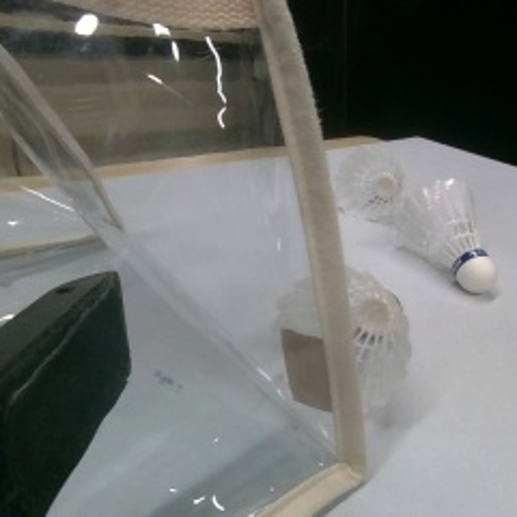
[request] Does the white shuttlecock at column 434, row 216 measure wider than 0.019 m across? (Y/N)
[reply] Y.
